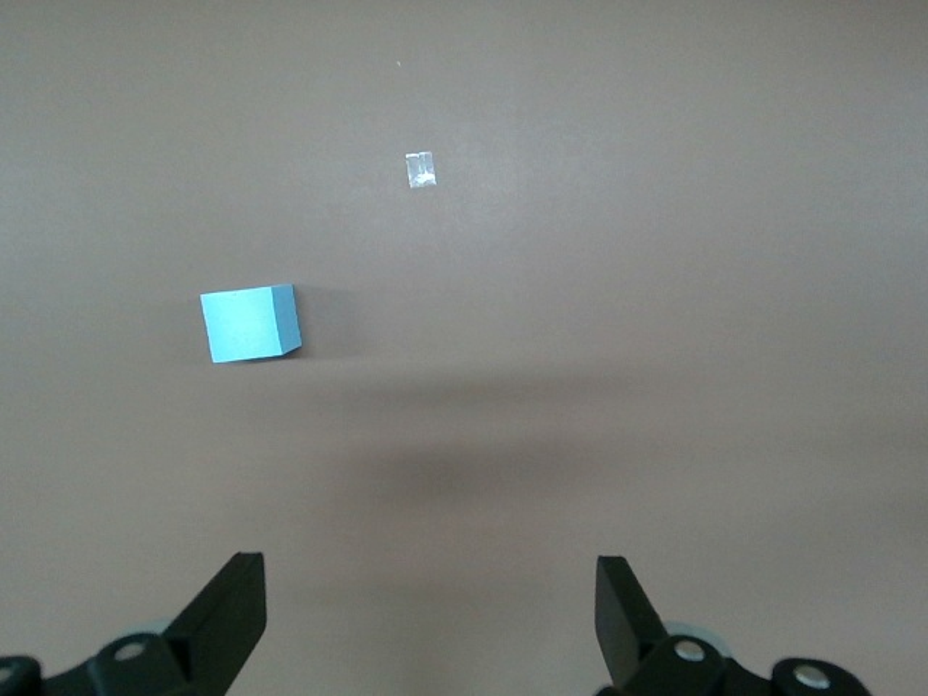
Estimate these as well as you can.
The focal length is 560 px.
> how wide the blue block at <253, 322> is?
a. 0.051 meters
b. 0.034 meters
c. 0.076 meters
d. 0.113 meters
c. 0.076 meters
> Depth to the blue block at <253, 322>, please.
a. 0.475 meters
b. 0.286 meters
a. 0.475 meters
